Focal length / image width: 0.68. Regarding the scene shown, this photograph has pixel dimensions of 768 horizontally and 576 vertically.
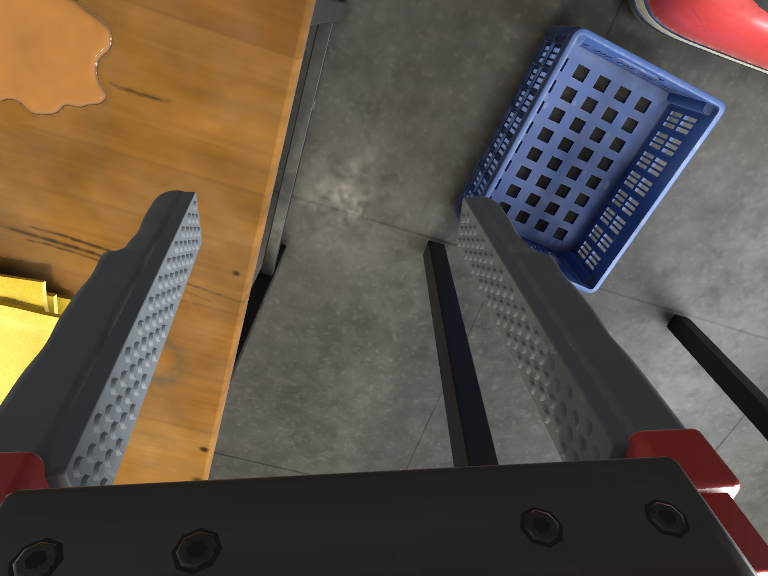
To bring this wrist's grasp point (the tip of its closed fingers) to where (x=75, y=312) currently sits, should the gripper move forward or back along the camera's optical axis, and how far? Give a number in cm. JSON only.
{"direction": "back", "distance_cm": 6.4}

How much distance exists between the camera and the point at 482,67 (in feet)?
3.347

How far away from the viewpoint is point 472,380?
0.745m

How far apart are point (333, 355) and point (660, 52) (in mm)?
960

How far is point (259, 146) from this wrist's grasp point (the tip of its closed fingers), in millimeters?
208

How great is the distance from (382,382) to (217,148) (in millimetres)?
1081

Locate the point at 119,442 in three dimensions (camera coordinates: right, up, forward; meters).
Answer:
(-0.046, -0.027, 0.092)

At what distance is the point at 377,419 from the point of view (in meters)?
1.430

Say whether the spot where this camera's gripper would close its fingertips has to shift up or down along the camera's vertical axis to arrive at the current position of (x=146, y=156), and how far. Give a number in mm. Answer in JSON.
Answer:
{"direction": "up", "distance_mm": 66}

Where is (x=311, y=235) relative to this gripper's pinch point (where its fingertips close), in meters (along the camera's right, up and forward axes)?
(-0.147, 0.096, 1.018)

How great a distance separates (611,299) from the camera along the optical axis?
1.255m

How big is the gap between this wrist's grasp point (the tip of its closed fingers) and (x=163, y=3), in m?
0.236

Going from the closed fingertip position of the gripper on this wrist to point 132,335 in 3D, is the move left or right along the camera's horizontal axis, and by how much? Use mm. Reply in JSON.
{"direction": "left", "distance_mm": 32}

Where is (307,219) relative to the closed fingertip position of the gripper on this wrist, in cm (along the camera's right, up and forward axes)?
(-15.3, 13.0, 100.0)

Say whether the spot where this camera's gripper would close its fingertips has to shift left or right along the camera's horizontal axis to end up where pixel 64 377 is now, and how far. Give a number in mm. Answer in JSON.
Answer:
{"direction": "left", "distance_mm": 37}

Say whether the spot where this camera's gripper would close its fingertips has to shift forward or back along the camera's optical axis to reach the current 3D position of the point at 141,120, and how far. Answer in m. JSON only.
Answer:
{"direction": "forward", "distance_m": 0.177}

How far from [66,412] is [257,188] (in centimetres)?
29.8

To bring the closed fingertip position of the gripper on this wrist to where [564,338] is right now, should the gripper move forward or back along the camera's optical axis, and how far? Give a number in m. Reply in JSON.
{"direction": "back", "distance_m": 0.059}

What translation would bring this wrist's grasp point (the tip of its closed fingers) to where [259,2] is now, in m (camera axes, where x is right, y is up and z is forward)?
(-0.058, 0.147, 0.145)

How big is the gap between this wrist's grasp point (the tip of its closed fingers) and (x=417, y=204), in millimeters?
1000
